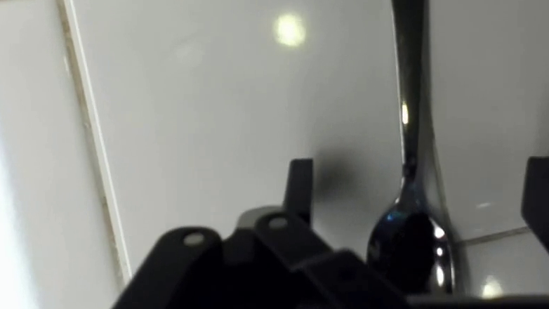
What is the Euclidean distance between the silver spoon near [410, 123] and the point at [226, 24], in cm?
7.0 centimeters
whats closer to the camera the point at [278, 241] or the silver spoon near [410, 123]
the point at [278, 241]
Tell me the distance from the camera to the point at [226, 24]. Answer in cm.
16.9 centimeters
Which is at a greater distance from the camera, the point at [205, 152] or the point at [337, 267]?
the point at [205, 152]
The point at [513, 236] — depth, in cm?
17.3 centimeters
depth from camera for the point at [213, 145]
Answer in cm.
17.3 centimeters
